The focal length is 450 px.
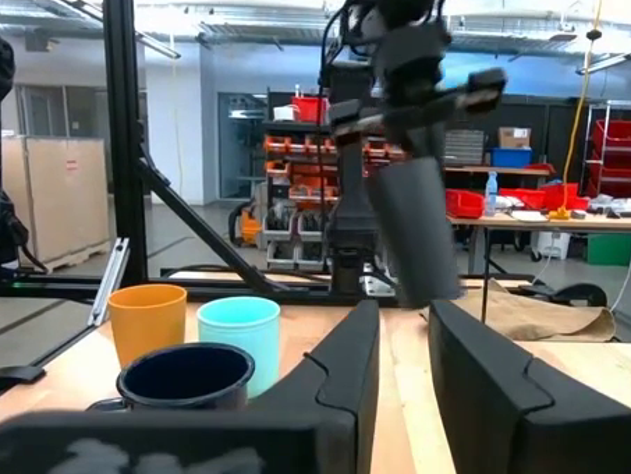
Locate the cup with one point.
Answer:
(415,239)

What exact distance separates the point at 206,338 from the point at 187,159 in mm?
5390

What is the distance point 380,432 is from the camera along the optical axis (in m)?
0.42

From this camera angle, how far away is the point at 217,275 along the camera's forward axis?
0.89 meters

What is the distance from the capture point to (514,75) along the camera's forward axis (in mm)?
4716

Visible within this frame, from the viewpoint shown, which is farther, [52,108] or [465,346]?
[52,108]

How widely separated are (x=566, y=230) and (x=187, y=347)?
90.81 inches

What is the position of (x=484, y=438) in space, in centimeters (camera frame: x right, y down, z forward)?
(2.6, 3.2, 6.8)

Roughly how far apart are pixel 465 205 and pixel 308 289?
1656 mm

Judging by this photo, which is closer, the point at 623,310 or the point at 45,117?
the point at 623,310

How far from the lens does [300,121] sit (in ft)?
7.63

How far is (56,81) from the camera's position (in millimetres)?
4986

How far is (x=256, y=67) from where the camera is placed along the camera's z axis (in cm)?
544.0

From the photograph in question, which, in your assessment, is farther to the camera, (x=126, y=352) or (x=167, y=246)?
(x=167, y=246)

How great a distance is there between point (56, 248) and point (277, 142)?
254.8 centimetres

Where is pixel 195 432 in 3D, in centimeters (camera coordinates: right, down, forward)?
(-0.9, 1.5, 3.5)

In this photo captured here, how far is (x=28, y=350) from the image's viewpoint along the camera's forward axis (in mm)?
2583

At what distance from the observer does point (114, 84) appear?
0.72 metres
